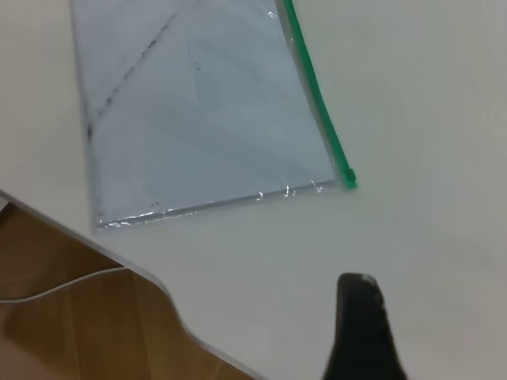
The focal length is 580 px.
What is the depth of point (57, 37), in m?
0.617
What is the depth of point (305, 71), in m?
0.613
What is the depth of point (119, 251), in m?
0.495
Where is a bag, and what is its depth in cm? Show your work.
Pixel: (195, 93)
Opposite edges: (80, 97), (310, 60)
Apparent size = sqrt((310 - 80)^2 + (97 - 60)^2) = 233 px
Physical size ≈ 23.8 cm
Depth = focal length * physical size / apparent size = 580 * 23.8 / 233 = 59.2 cm
